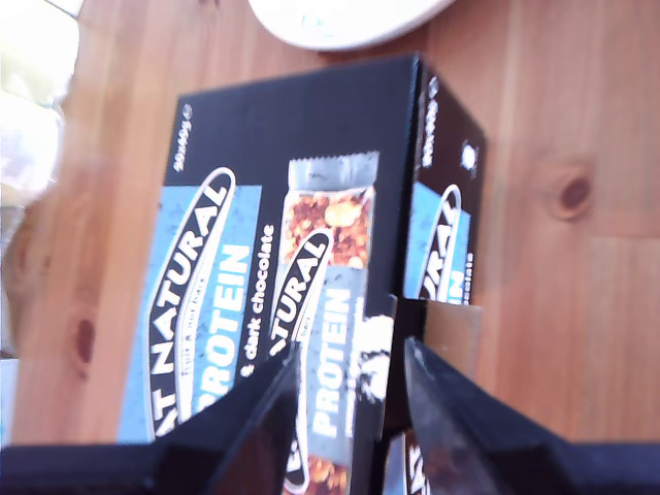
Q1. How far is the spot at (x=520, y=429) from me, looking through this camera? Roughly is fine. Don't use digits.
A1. eight centimetres

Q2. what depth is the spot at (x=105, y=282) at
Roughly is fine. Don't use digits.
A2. forty-one centimetres

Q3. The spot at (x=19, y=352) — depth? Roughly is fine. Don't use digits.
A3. forty-seven centimetres

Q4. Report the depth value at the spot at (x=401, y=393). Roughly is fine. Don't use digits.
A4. seventeen centimetres

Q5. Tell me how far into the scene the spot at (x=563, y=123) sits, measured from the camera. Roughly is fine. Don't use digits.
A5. twenty-three centimetres

